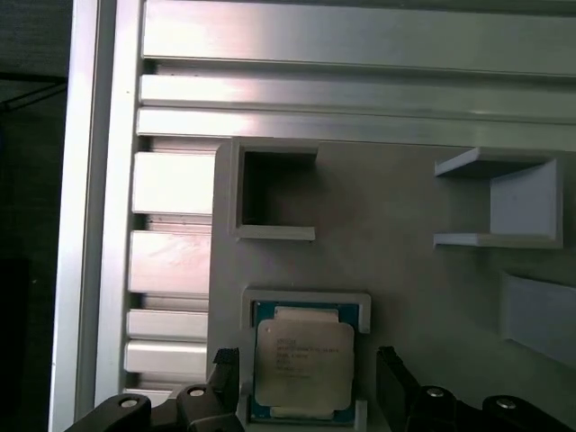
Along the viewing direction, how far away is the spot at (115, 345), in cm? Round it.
18
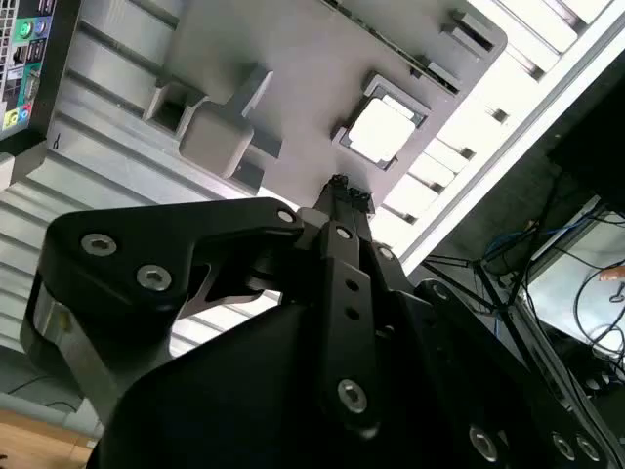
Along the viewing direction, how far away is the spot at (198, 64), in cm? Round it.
30
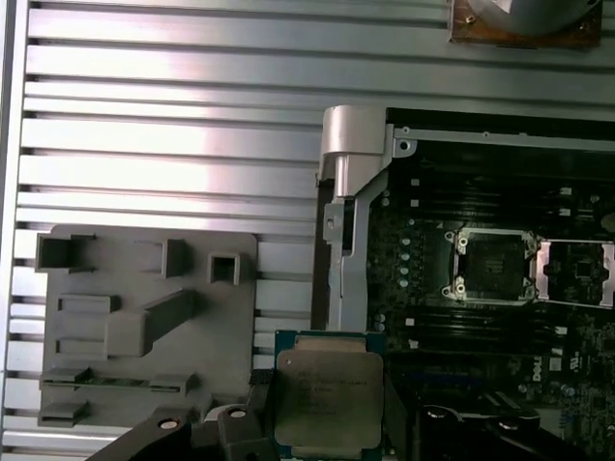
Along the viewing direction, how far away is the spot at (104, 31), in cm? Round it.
41
